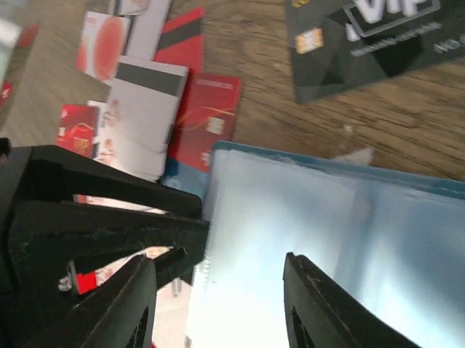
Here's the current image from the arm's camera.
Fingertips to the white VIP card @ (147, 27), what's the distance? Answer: About 0.192 m.
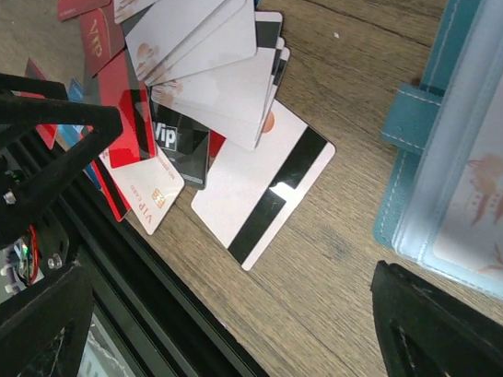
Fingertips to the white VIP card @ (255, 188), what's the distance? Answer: About 0.096 m.
